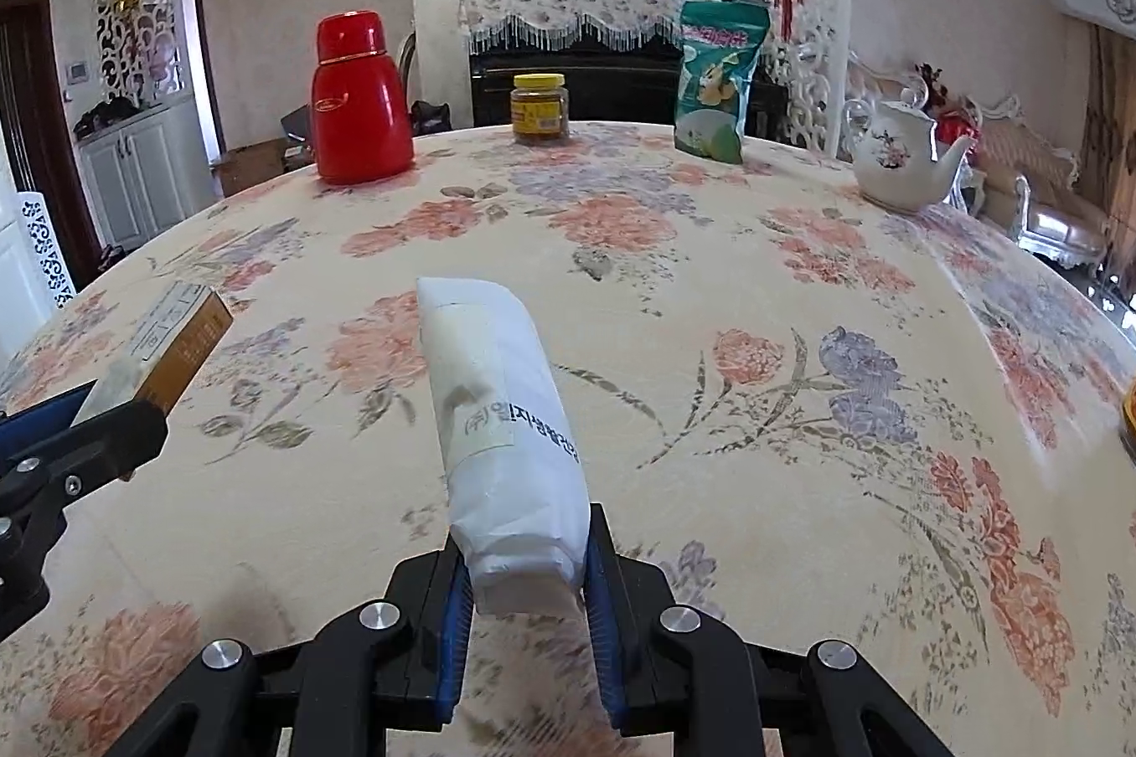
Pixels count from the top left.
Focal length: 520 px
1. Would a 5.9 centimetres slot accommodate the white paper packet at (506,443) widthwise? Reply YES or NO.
YES
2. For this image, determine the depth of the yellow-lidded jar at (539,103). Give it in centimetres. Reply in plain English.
The depth at the yellow-lidded jar at (539,103) is 66.9 centimetres.
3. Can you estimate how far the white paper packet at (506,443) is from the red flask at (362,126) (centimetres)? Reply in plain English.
A straight line from the red flask at (362,126) to the white paper packet at (506,443) would be 61.5 centimetres long.
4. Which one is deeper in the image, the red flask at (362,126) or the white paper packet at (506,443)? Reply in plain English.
Checking the white paper packet at (506,443) against the red flask at (362,126), the farther from the camera turns out to be the red flask.
